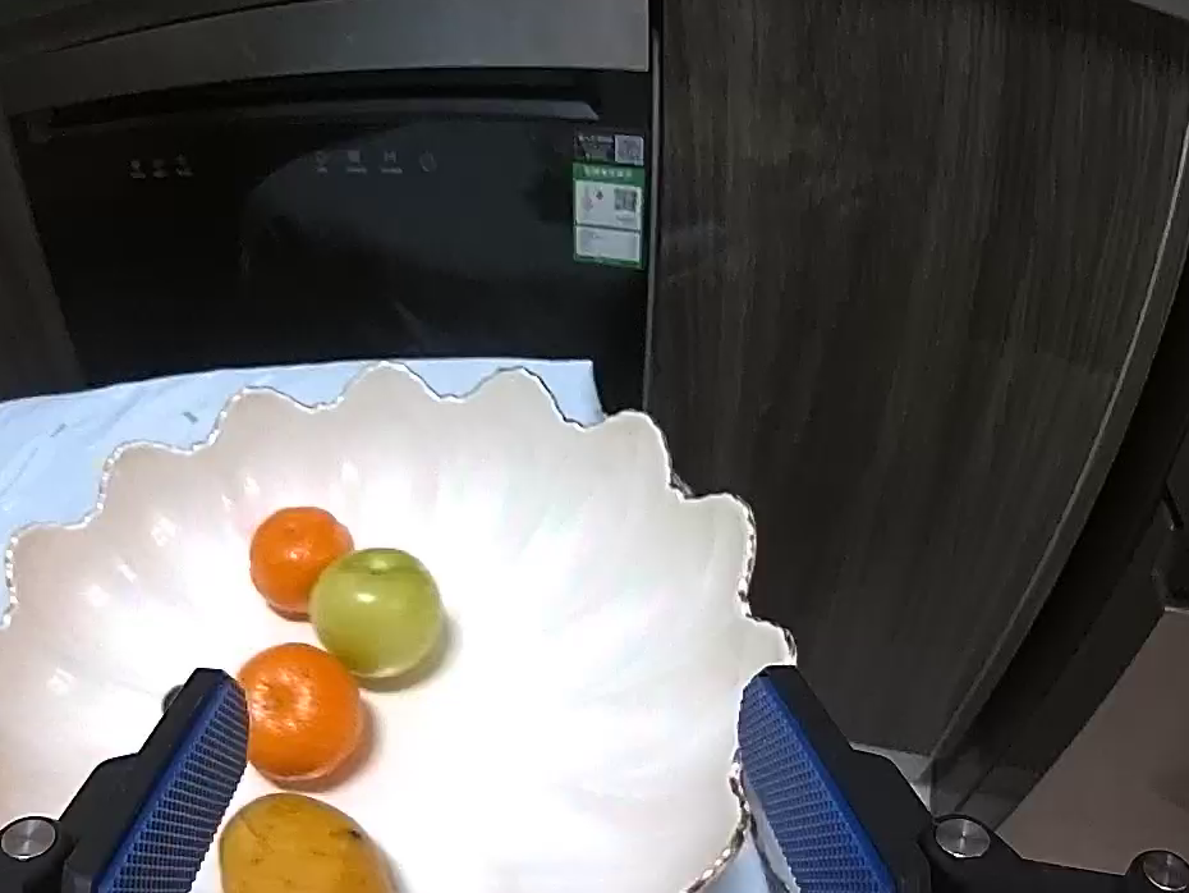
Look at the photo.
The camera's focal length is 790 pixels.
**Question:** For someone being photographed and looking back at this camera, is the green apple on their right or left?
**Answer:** right

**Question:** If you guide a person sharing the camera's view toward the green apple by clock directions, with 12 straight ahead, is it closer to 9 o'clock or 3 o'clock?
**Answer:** 9 o'clock

